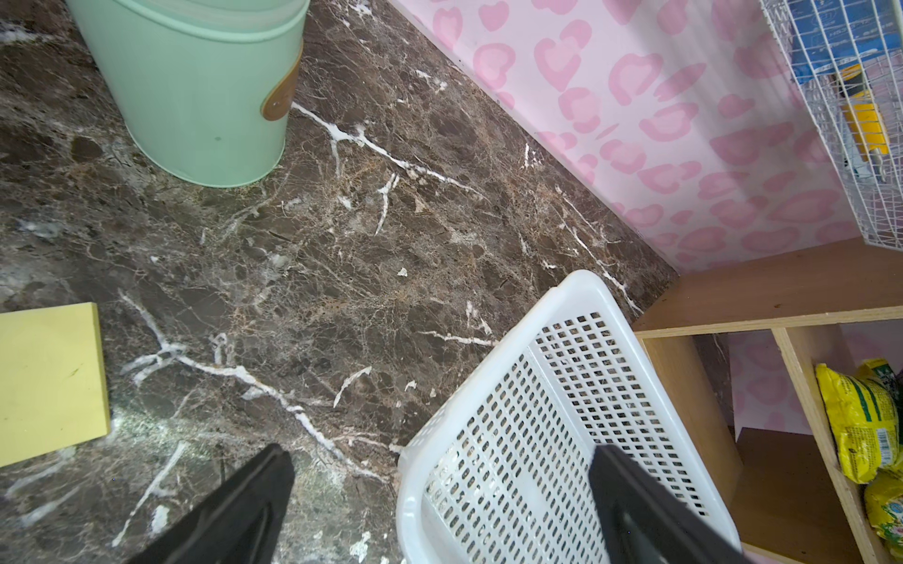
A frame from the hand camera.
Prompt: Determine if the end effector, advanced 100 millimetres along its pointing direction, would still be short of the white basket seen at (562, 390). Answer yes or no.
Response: Yes.

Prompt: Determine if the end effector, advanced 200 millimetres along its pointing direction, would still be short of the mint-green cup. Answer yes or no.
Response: No.

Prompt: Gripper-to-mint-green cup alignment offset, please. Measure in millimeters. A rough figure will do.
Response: 116 left, then 108 up

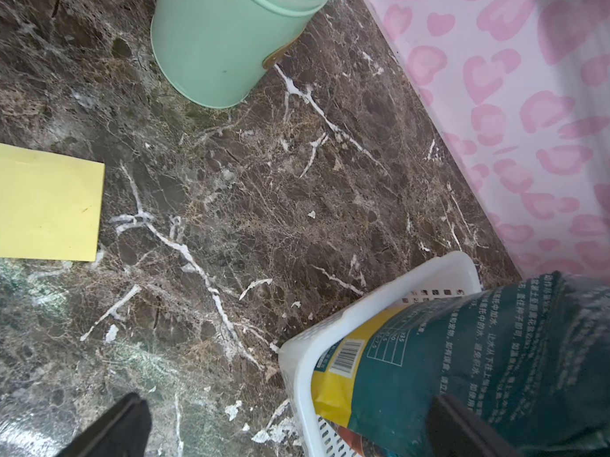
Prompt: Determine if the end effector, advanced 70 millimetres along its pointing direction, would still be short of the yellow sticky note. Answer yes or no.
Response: Yes.

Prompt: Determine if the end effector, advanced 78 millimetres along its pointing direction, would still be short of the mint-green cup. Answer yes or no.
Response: Yes.

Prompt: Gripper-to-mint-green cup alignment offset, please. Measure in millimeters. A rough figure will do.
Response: 42 left, then 120 up

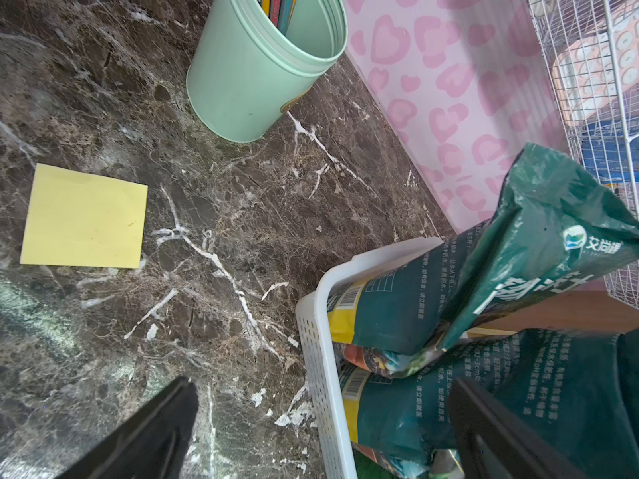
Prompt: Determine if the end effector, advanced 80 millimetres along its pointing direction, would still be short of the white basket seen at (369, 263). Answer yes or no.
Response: Yes.

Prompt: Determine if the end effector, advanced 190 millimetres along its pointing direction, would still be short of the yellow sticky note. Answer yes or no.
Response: No.

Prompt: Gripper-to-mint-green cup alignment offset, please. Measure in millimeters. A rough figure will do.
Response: 61 left, then 104 up

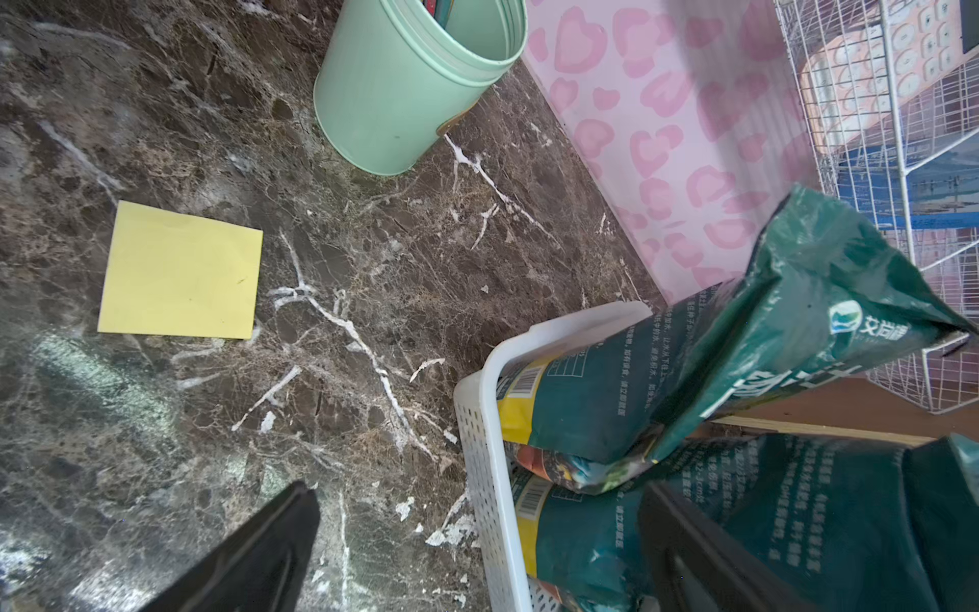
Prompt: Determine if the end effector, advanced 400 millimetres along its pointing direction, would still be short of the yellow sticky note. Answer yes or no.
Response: No.

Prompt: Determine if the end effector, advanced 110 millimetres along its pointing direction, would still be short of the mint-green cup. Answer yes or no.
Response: Yes.

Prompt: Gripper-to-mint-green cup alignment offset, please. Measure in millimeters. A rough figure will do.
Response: 46 left, then 113 up

